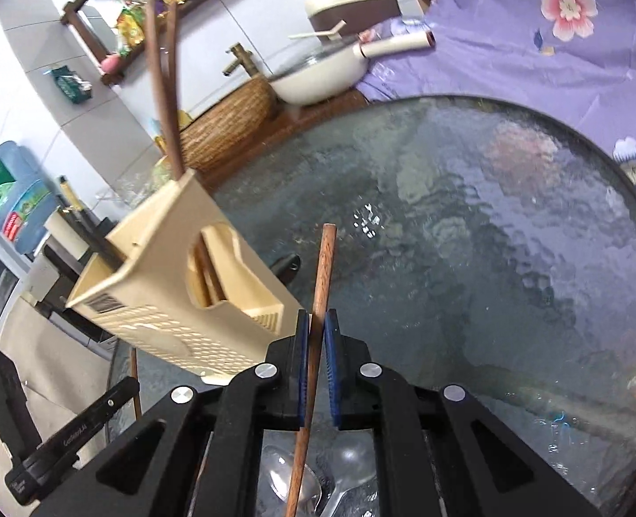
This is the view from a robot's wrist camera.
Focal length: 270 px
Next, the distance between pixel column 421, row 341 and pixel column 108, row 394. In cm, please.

25.1 cm

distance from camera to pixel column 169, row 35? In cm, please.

8.5 cm

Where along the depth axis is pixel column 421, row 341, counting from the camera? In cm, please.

17.4 cm

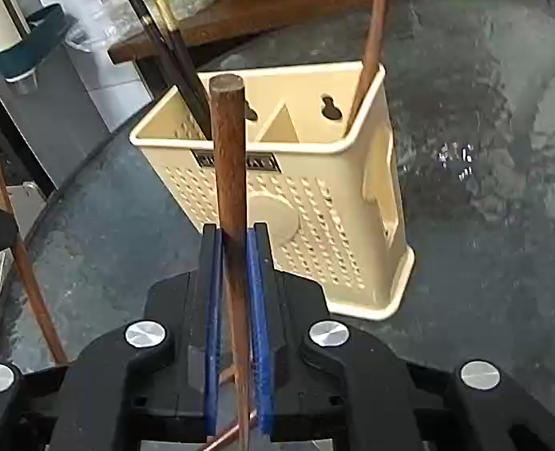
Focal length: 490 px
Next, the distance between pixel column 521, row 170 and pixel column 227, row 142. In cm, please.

33.9 cm

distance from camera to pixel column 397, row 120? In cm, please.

46.4 cm

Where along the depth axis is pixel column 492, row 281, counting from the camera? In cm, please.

31.3 cm

